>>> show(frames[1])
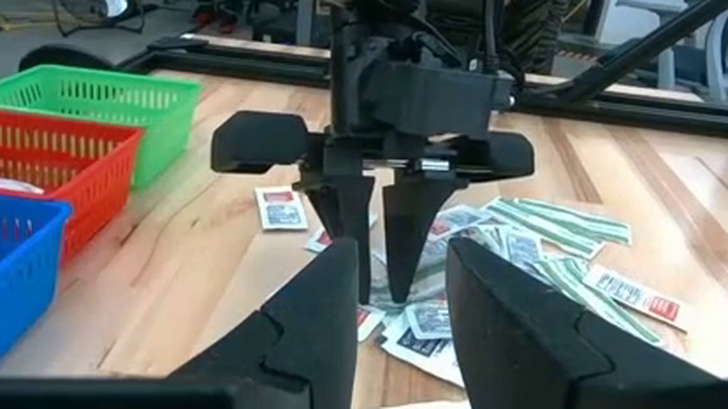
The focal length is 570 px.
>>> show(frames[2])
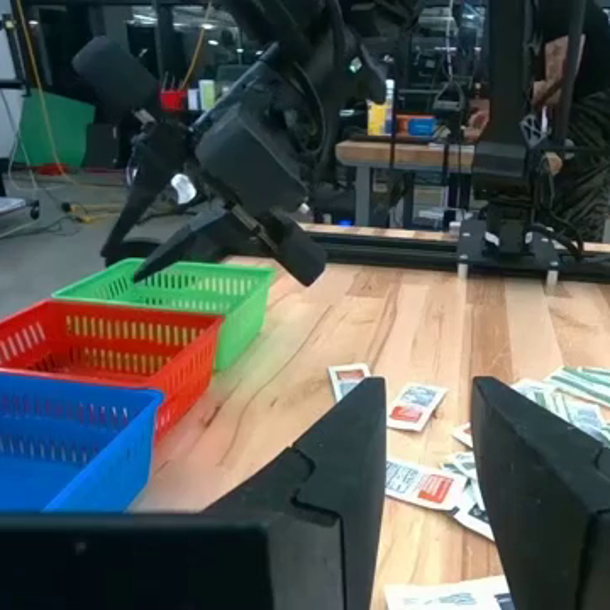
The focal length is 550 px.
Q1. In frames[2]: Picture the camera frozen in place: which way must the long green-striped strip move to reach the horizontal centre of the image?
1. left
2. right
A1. 1.

